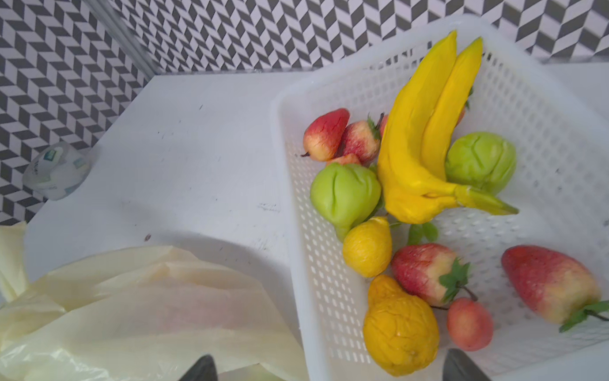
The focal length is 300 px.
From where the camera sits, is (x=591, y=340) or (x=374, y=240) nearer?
(x=591, y=340)

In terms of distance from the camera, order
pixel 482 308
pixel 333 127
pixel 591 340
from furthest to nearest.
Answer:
pixel 333 127 → pixel 482 308 → pixel 591 340

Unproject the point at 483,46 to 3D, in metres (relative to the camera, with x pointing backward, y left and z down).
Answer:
(-0.313, -0.191, -0.143)

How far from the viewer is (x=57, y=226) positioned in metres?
0.576

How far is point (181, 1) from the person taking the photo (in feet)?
2.042

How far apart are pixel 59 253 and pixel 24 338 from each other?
37.7 centimetres

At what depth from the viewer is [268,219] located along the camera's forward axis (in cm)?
41.7

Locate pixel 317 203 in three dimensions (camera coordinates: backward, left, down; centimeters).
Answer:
(-28.8, -1.4, 1.3)

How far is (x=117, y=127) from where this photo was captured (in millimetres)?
729

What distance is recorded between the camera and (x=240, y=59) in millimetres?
670

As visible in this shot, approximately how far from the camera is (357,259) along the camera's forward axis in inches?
10.77

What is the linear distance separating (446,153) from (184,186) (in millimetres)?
415

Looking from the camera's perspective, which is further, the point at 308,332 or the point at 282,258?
the point at 282,258

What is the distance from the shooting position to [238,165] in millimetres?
503

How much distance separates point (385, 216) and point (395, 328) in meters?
0.116

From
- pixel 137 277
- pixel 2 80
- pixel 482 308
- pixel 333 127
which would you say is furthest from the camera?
pixel 2 80

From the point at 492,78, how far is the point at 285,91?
233 millimetres

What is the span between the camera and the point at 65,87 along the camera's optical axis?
0.705 meters

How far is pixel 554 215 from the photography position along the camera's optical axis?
26.1cm

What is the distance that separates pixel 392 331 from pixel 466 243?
0.443ft

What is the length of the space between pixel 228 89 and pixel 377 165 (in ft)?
1.491

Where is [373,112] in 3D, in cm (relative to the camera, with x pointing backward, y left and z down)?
(-39.6, -9.5, -9.6)

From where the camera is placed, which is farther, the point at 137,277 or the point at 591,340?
the point at 137,277
